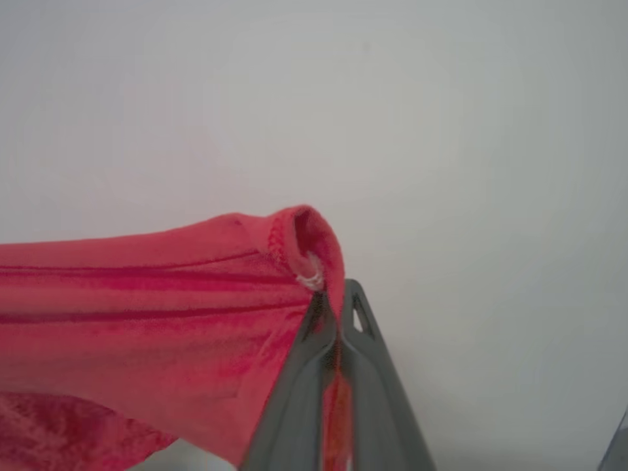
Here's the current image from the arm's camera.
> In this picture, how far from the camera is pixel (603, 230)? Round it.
23 cm
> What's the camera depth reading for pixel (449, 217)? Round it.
24 cm
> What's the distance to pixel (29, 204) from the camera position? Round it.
37 cm
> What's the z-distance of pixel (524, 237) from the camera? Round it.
24 cm
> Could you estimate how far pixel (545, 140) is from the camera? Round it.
22 cm
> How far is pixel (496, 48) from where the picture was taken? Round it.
26 cm
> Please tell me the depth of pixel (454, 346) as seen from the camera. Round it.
30 cm
